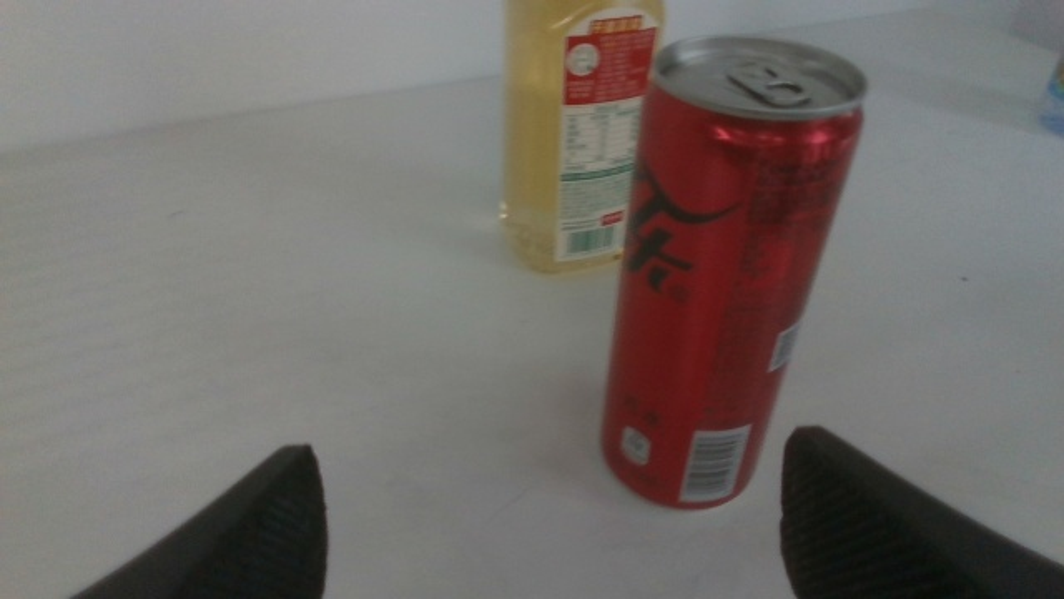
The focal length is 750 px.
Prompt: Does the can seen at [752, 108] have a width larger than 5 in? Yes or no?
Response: No

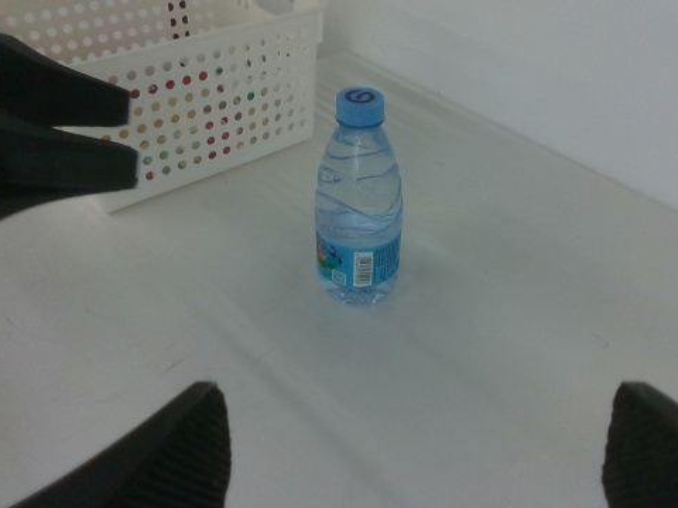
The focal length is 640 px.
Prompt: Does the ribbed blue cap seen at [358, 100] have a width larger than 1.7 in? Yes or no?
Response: No

